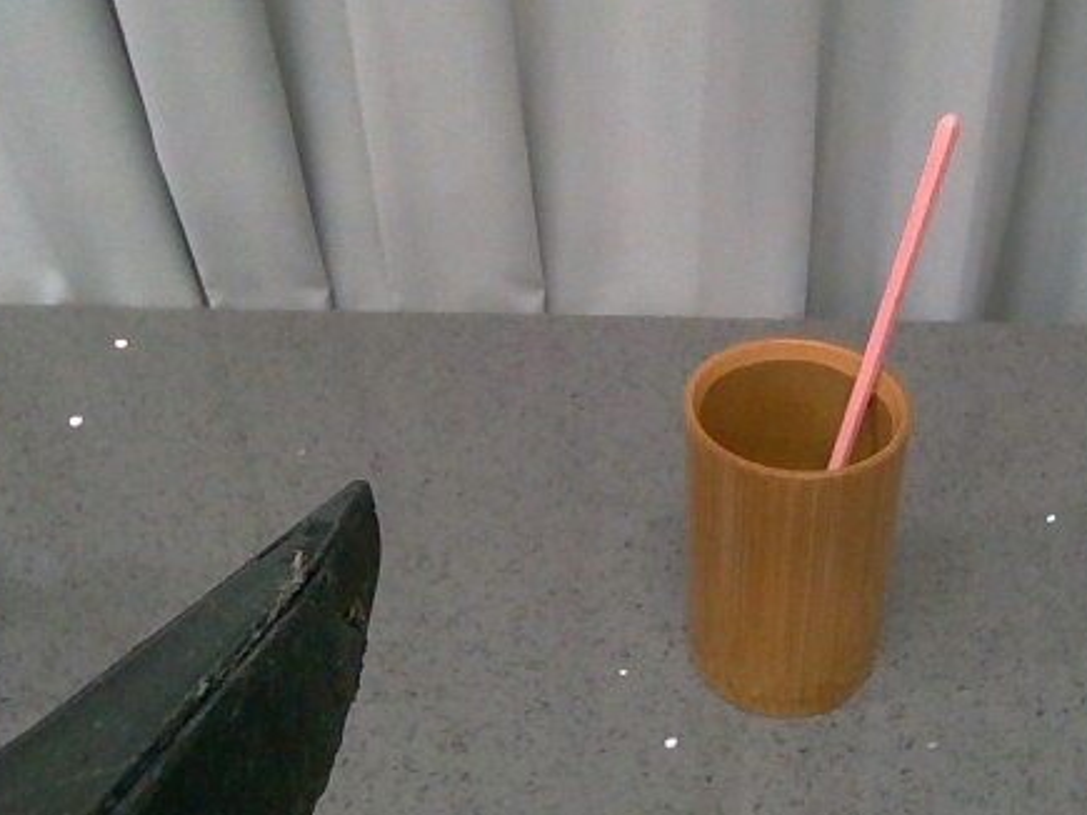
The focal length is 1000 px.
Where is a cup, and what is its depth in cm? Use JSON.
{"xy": [793, 541], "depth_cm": 34.6}
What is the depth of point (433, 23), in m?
0.543
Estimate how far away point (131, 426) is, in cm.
55.4
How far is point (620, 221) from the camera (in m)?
0.636
